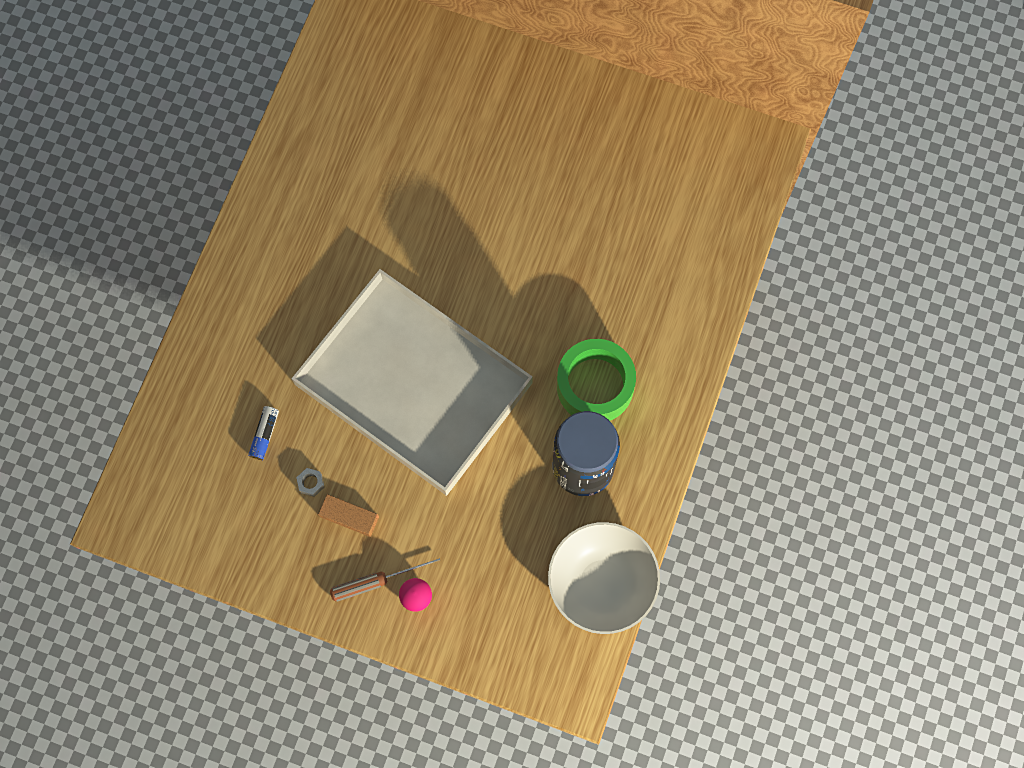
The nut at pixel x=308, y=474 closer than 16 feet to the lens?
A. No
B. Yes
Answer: B
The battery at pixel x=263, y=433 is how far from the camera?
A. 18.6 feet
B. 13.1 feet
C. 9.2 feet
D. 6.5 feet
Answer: D
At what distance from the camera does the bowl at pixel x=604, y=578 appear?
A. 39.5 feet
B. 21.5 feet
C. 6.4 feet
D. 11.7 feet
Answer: C
